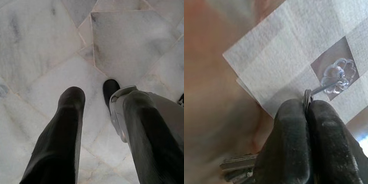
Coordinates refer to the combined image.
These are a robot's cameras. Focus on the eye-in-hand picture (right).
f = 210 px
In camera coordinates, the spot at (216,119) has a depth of 10.5cm.
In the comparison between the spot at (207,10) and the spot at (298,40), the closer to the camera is the spot at (207,10).
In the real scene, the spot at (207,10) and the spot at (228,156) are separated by 7.8cm, point to point.
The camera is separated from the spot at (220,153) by 11.6cm.
